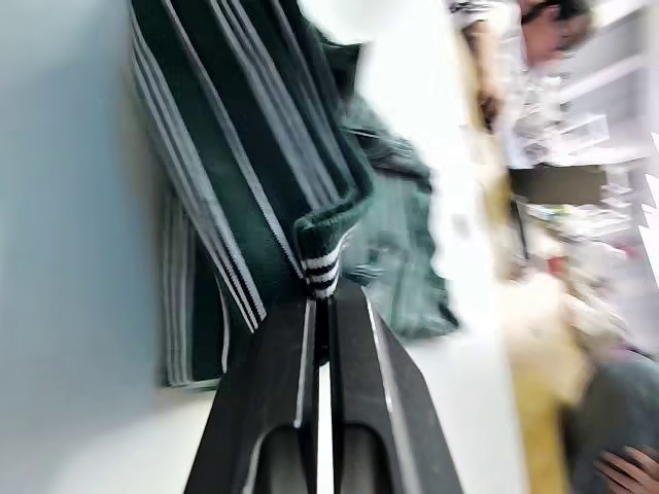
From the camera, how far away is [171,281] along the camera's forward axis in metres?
0.148

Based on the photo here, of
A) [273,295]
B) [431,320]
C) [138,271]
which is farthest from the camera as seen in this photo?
[431,320]

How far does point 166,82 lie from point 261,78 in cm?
3.7

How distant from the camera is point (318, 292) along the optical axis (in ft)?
0.287

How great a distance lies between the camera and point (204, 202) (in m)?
0.111

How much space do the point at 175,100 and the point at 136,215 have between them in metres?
0.063

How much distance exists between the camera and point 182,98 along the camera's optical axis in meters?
0.118

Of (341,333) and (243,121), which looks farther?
(243,121)

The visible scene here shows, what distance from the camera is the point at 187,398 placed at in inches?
5.84

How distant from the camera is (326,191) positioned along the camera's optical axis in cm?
10.7

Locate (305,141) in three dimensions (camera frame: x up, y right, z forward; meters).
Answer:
(0.045, -0.008, 0.114)

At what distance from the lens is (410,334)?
0.948ft

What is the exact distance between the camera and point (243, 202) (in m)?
0.109

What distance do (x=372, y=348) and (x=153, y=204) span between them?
5.70 inches

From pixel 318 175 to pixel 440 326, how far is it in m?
0.273

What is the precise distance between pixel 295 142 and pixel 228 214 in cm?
3.6

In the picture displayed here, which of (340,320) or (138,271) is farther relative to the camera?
(138,271)

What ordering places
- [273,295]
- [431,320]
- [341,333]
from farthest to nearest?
[431,320], [273,295], [341,333]

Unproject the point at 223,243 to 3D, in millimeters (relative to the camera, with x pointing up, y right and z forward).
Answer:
(7, -34, 104)

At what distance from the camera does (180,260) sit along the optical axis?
151 mm

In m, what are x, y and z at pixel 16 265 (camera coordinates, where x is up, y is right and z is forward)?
(0.000, -0.120, 0.120)

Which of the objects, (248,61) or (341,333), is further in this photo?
(248,61)

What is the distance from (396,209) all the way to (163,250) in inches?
9.35
